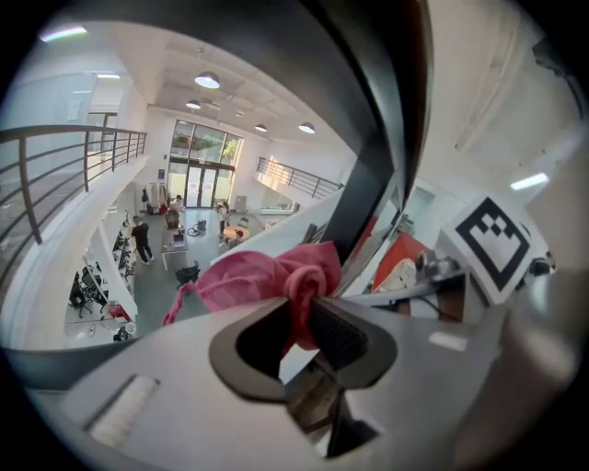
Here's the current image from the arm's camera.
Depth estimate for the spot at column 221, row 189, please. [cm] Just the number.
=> 683.1
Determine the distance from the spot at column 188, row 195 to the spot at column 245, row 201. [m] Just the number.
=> 3.163
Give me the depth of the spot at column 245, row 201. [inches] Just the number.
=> 310.4
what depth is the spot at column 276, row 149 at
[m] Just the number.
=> 6.458
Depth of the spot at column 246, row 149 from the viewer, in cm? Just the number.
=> 643.6
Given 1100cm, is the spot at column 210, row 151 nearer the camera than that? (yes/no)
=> Yes.
